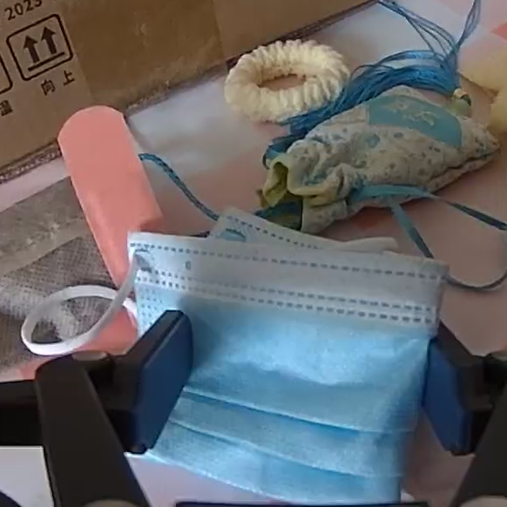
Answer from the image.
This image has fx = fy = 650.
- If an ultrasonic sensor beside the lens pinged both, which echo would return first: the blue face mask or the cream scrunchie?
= the blue face mask
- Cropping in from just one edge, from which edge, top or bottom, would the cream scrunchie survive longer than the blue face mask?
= bottom
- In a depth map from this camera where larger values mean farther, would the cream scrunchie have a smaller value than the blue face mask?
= no
